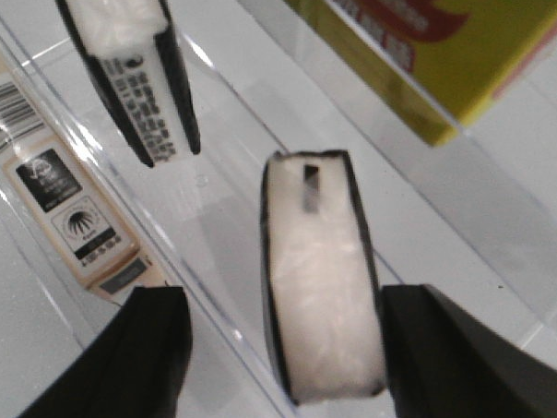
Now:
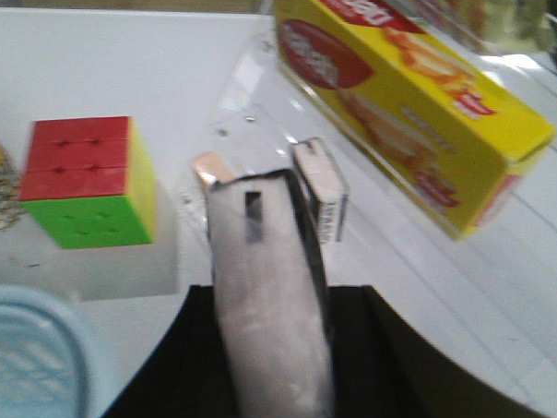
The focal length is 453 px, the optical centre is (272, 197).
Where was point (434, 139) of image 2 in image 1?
out of view
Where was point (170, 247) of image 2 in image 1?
out of view
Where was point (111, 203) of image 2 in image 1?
out of view
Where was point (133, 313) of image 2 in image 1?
out of view
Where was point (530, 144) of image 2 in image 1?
out of view
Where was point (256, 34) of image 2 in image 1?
out of view
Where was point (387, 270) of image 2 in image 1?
hidden
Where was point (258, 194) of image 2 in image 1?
moved
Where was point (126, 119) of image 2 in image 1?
out of view
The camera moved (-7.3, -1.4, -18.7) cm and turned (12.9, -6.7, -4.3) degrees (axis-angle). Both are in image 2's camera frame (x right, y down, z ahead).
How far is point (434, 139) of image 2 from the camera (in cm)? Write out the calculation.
In image 1: out of view, so can't triangulate
Depth by eye ≈ 27.0 cm
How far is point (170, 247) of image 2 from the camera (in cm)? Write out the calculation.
In image 1: out of view, so can't triangulate
Depth by eye ≈ 45.6 cm
